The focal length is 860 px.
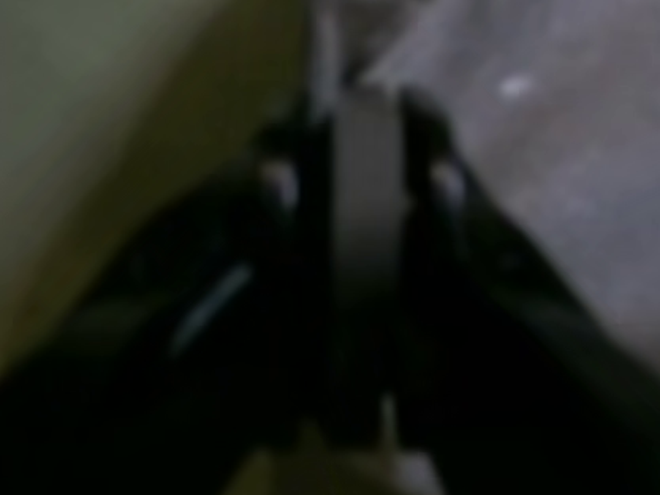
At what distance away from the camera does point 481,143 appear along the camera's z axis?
167 mm

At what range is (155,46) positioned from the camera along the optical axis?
181mm

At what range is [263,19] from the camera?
7.21 inches

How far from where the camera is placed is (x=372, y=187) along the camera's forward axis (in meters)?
0.099

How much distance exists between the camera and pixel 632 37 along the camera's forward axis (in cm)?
17.5

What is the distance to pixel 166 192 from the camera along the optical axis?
0.579ft

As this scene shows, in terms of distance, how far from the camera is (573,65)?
0.562 ft
